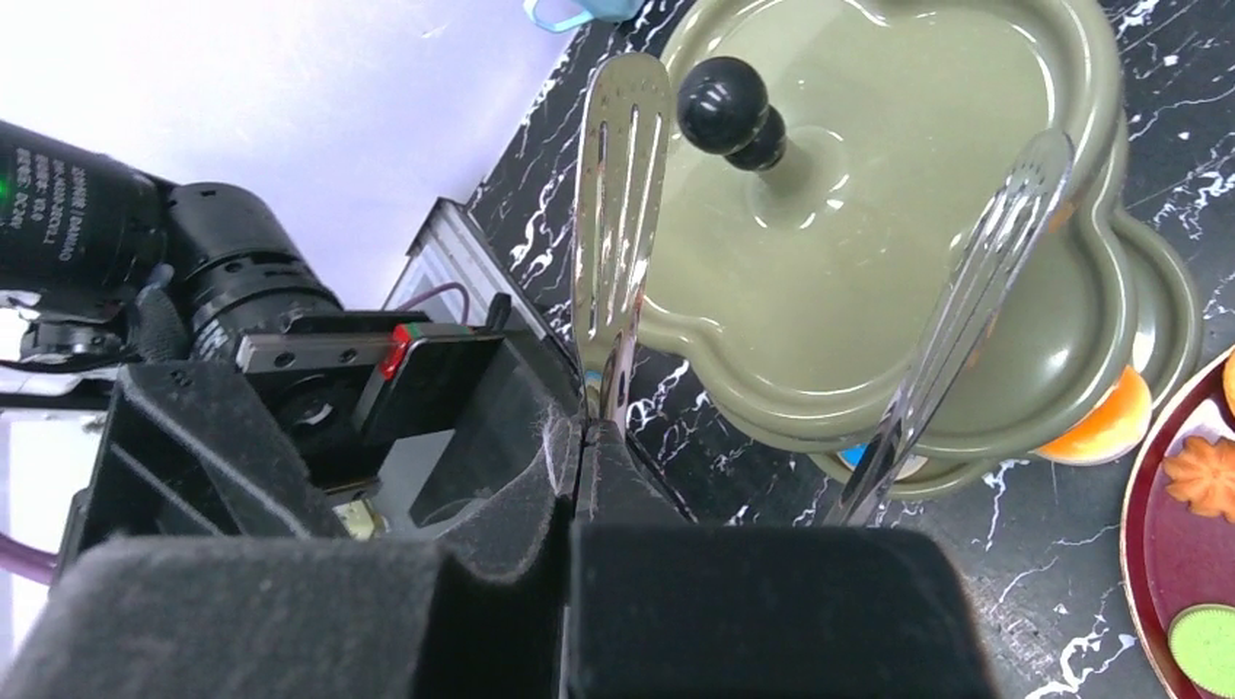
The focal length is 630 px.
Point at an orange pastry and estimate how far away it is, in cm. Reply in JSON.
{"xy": [1197, 469], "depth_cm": 33.8}
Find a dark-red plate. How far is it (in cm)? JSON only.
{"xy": [1177, 545], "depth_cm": 34.5}
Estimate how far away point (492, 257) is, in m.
0.753
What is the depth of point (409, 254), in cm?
85.5
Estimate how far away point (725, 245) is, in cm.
26.8
